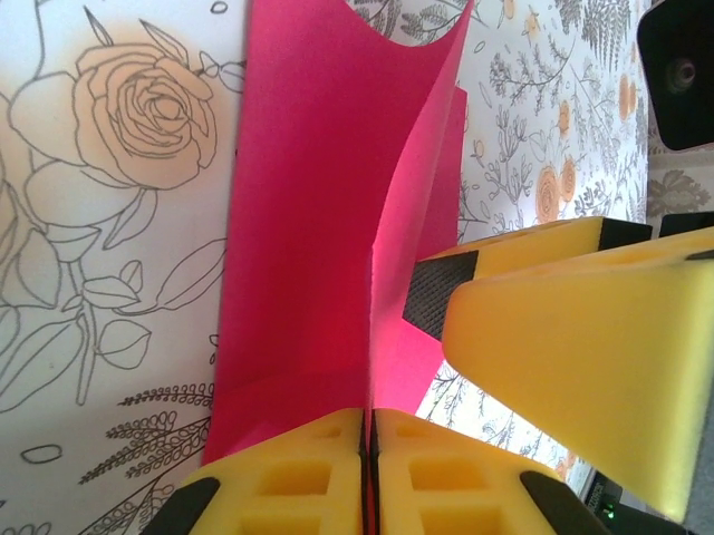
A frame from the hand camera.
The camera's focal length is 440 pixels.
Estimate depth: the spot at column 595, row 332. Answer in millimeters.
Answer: About 62 millimeters.
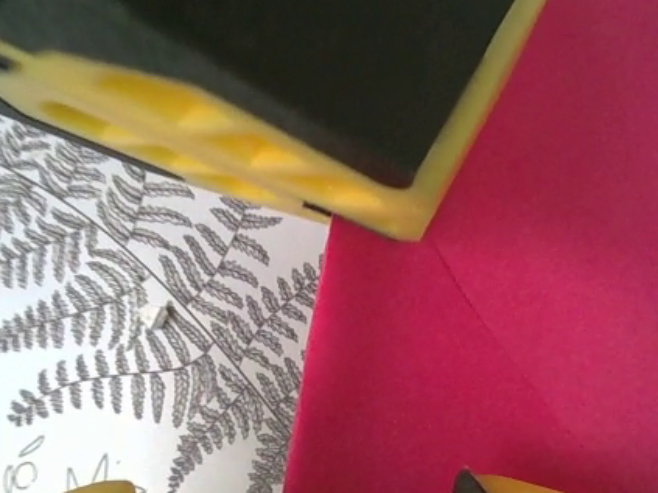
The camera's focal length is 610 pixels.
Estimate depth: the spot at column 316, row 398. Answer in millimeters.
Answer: About 127 millimeters.
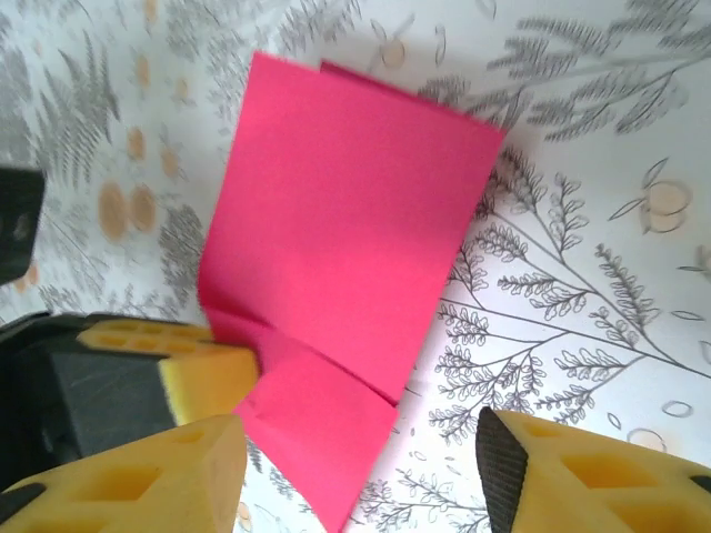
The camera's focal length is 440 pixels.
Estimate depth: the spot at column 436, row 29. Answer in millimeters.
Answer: About 145 millimeters.
